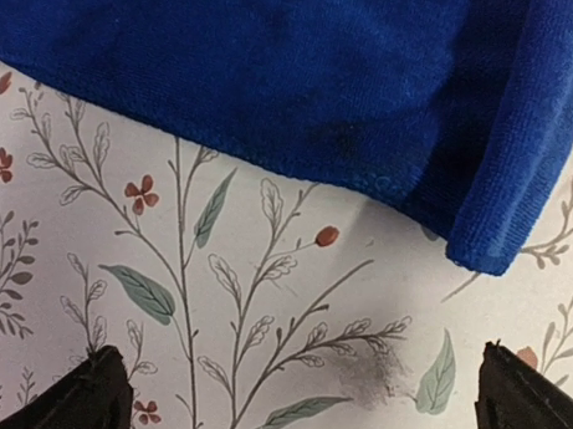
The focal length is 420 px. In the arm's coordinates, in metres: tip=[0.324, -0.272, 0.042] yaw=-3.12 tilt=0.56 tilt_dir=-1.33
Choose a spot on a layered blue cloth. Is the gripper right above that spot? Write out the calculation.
Layered blue cloth: pixel (382, 32)
Spot straight below the gripper: (320, 327)
Offset right in the image ≈ 0.022 m
Offset up in the image ≈ 0.096 m
Image right, in the arm's axes = (cos(yaw), sin(yaw)) = (cos(-3.12), sin(-3.12)) = (-1.000, -0.022)
Image up, in the arm's axes = (-sin(yaw), cos(yaw)) = (0.022, -1.000)
Move = offset right × image right + offset up × image up = 0.022 × (-1.000, -0.022) + 0.096 × (0.022, -1.000) = (-0.020, -0.096) m
New position = tip + move = (0.324, -0.272) + (-0.020, -0.096) = (0.304, -0.368) m
Distance to move = √((-0.020)² + (-0.096)²) = 0.098 m
Lined up (within 0.02 m)? 0.098 ≥ 0.02, so no
